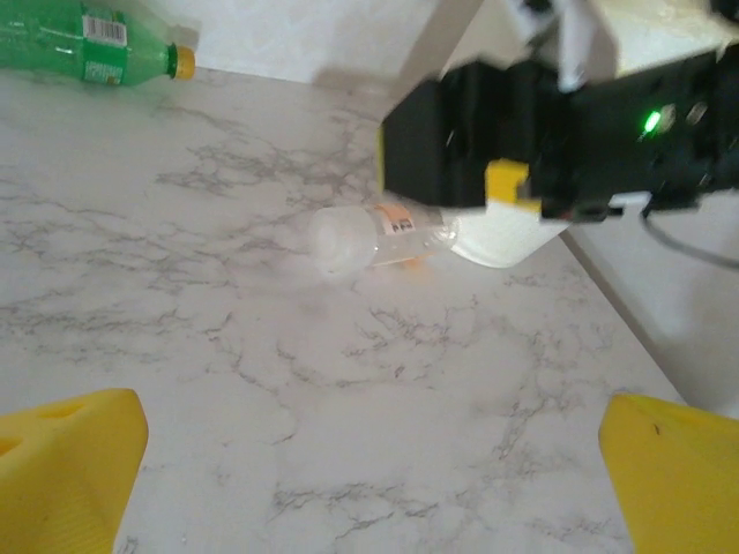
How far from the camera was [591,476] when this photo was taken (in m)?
0.427

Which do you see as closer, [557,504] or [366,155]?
[557,504]

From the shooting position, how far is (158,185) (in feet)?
1.232

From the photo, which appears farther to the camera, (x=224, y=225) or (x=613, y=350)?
(x=613, y=350)

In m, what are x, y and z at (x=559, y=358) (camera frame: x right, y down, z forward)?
(0.217, 0.094, 0.510)

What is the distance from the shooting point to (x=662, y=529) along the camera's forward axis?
7.7 centimetres

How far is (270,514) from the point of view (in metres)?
0.273

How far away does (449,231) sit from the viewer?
487 mm

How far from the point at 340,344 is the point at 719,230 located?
54.6cm

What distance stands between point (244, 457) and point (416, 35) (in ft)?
1.836

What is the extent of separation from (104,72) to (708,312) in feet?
2.500

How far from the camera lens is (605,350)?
22.37 inches

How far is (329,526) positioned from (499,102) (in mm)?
265

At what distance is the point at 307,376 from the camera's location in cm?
34.1

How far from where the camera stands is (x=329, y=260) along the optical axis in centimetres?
42.2

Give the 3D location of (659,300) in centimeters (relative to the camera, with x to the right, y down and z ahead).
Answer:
(42.7, 3.7, 65.5)

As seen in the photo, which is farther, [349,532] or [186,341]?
[186,341]
